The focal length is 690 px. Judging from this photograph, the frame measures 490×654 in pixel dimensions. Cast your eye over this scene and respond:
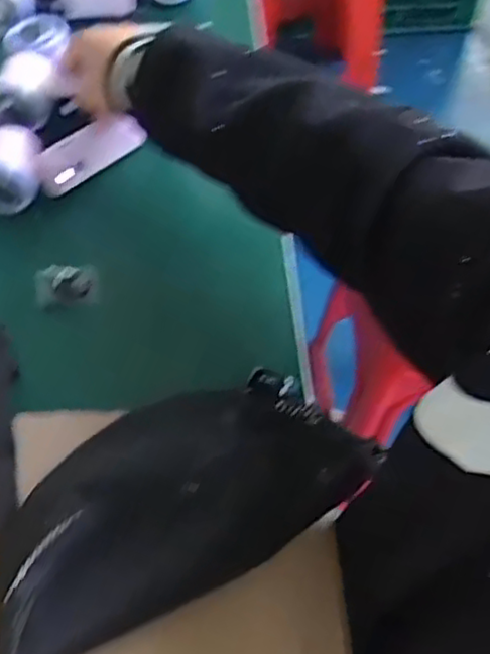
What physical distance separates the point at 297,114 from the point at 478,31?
1748mm

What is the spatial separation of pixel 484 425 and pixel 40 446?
1.064ft

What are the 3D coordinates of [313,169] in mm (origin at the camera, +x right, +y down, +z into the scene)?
(43, -101, 477)

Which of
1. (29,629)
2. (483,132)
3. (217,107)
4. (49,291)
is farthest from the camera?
(483,132)

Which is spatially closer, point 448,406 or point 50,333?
point 448,406

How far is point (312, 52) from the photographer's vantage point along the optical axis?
194.9 cm

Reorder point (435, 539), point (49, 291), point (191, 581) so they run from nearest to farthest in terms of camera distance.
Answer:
point (435, 539), point (191, 581), point (49, 291)

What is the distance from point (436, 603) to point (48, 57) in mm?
630

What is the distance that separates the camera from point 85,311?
618 millimetres

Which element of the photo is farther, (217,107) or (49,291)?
(49,291)

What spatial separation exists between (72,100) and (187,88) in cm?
20.2

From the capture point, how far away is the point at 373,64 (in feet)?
6.736

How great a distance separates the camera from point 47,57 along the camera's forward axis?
28.38 inches

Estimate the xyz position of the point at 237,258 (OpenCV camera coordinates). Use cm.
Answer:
(-1.0, -7.1, 77.8)

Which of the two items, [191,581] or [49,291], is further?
[49,291]

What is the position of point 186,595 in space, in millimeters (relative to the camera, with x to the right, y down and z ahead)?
(-40, 183, 451)

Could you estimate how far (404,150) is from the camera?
439mm

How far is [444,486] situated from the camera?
0.360 meters

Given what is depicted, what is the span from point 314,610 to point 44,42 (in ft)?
1.998

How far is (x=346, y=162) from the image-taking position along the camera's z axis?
45.8cm

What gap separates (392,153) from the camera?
0.442 m

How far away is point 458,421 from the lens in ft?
1.170

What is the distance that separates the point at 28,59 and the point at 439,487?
584 mm
